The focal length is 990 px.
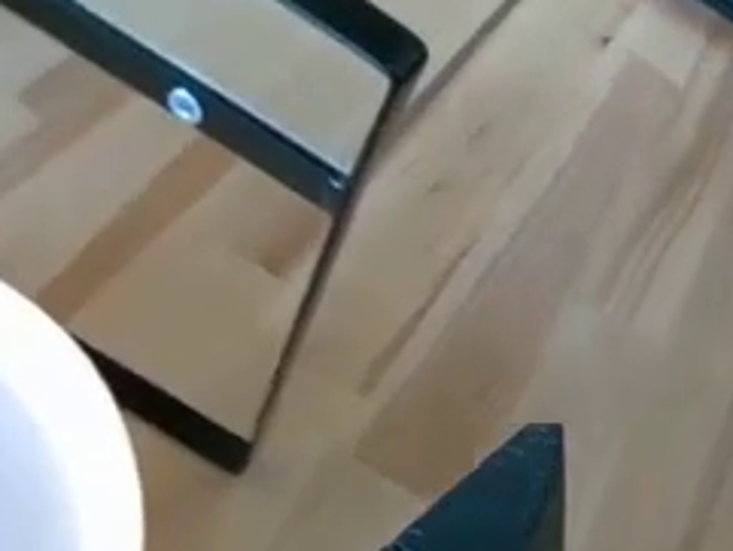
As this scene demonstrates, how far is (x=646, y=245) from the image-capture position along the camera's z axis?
42.6 cm

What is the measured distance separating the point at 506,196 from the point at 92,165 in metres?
0.16

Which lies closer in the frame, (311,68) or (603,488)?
(311,68)

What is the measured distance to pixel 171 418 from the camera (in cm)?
31.9

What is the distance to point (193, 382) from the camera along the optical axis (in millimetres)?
330

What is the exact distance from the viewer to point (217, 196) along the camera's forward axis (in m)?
0.38

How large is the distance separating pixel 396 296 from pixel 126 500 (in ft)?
0.42

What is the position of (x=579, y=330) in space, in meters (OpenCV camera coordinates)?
(0.085, 0.022, 0.386)

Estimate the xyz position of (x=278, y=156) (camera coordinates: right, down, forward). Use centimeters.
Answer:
(-1.6, -2.3, 20.1)

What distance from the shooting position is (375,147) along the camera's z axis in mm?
183

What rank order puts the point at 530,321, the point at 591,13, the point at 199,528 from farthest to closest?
the point at 591,13
the point at 530,321
the point at 199,528

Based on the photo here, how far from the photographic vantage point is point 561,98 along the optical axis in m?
0.47

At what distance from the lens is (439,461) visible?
0.34 metres

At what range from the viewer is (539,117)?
457mm

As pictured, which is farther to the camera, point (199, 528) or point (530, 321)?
point (530, 321)

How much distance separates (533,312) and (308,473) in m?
0.12

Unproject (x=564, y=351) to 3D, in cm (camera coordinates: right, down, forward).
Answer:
(7.7, 3.0, 37.8)

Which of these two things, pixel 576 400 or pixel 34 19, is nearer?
pixel 34 19

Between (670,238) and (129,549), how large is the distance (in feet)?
0.89

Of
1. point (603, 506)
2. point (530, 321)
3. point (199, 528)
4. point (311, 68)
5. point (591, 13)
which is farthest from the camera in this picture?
point (591, 13)

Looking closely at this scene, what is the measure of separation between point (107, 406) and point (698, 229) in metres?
0.28

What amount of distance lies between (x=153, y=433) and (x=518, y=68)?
0.839ft

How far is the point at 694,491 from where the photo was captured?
354 mm
